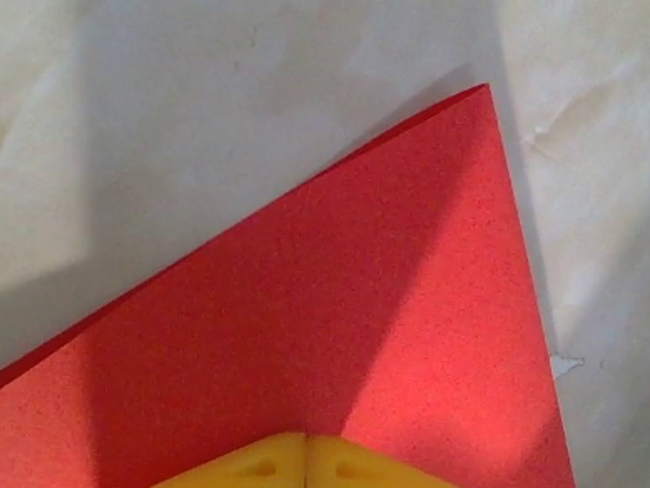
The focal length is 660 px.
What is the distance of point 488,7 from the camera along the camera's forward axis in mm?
95

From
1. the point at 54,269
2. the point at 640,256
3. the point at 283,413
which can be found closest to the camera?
the point at 54,269

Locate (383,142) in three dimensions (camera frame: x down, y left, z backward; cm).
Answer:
(-1.4, -0.8, -8.9)

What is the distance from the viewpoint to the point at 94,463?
76 mm

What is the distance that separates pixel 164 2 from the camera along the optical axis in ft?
0.227

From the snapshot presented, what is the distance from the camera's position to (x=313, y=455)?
0.085 metres

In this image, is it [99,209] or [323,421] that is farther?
[323,421]

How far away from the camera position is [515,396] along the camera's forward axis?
0.386 feet

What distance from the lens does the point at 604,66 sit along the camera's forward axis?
0.113m

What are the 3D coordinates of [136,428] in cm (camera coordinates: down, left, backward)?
(2.2, 2.2, -7.8)

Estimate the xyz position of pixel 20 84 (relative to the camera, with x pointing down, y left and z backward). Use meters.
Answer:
(-0.016, 0.030, -0.063)

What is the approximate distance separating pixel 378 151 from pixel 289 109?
0.047 ft

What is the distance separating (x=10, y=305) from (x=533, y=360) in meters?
0.088

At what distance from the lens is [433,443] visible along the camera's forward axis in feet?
0.355

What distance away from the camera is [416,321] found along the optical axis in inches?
3.91

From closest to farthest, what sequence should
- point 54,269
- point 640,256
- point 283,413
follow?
point 54,269 < point 283,413 < point 640,256

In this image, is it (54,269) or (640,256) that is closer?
(54,269)

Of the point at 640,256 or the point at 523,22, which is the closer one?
the point at 523,22

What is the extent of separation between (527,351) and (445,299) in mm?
25

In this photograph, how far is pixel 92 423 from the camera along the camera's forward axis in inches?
2.93

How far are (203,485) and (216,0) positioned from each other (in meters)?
0.055

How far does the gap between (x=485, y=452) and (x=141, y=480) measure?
0.206 feet

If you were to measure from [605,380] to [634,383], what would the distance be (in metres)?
0.012
